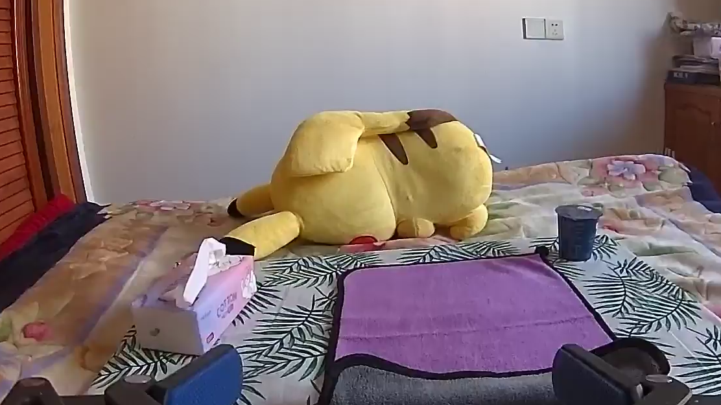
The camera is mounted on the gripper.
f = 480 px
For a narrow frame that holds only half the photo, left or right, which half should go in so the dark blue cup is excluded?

left

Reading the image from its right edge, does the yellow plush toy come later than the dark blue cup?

yes

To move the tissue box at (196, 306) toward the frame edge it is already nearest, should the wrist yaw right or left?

right

